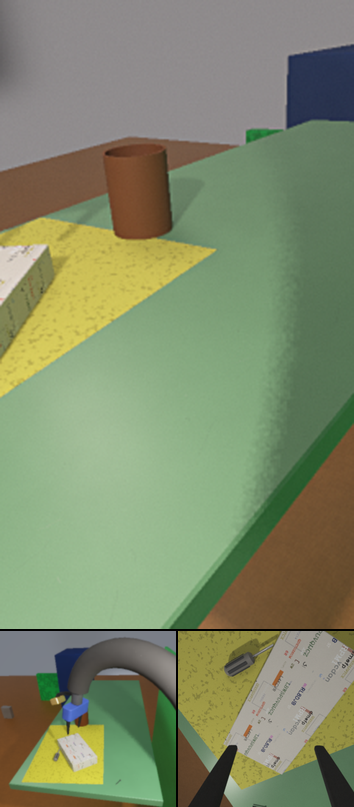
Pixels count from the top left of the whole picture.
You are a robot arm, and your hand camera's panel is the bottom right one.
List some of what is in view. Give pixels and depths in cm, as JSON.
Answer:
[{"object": "screwdriver", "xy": [242, 662], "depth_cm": 20.2}, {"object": "box", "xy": [293, 695], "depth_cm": 19.0}]

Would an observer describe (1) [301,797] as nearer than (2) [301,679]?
No

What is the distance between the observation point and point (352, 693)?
0.709 feet

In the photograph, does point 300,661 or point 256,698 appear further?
point 256,698

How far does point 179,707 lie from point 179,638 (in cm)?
10.4

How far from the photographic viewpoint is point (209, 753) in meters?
0.283

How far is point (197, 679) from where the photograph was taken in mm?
236

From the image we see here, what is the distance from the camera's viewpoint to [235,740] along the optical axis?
224mm

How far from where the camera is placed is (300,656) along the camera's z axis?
0.570ft

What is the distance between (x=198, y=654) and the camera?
0.223m

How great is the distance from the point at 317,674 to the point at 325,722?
0.088 meters

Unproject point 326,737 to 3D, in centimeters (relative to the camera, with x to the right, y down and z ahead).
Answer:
(10.0, 3.0, 24.5)

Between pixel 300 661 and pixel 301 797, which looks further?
pixel 301 797

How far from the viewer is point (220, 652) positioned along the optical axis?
0.717ft

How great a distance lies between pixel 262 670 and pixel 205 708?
123mm

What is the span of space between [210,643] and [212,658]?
0.020m

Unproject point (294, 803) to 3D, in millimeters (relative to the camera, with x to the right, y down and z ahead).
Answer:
(59, 170, 303)

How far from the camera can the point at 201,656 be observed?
223 millimetres
